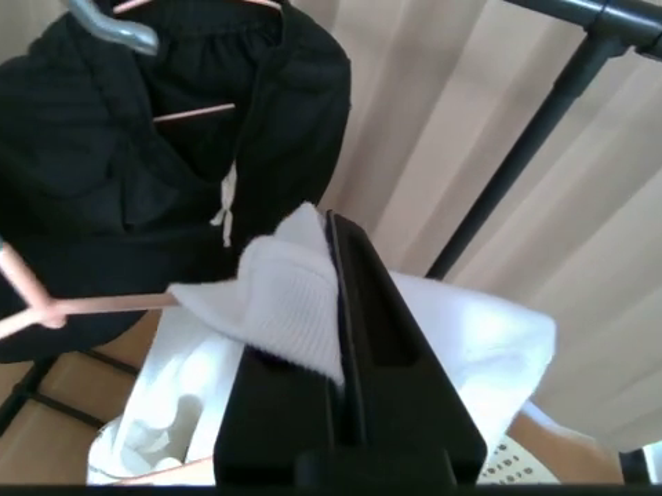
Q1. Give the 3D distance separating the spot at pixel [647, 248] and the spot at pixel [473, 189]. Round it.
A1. Close to 0.34 m.

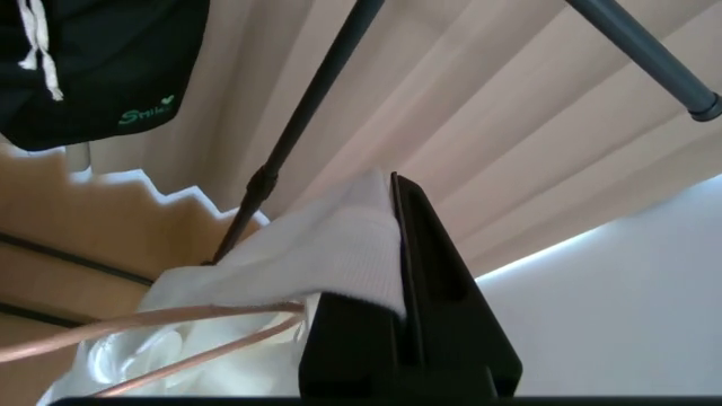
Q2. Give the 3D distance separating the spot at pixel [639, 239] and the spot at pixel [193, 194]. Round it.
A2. Close to 1.35 m.

